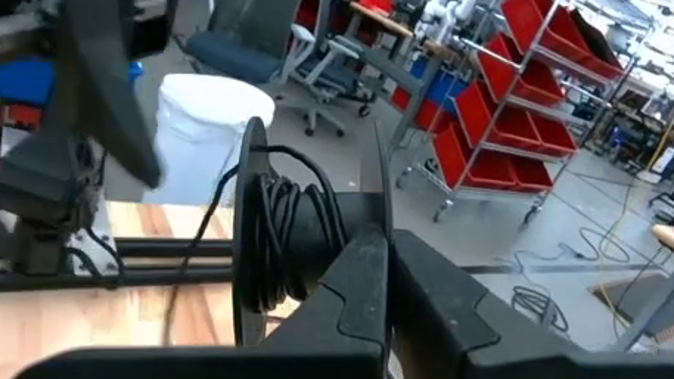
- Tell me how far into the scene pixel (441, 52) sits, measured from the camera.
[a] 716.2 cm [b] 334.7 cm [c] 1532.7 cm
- b
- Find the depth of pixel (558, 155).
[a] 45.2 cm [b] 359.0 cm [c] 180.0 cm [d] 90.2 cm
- b
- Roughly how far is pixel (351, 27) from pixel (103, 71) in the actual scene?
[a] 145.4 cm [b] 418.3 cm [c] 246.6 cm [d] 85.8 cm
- b
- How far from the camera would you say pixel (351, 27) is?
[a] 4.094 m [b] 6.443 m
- a
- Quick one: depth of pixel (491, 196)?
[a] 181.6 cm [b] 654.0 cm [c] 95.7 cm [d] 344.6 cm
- d
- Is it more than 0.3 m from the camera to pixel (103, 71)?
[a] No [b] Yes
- a
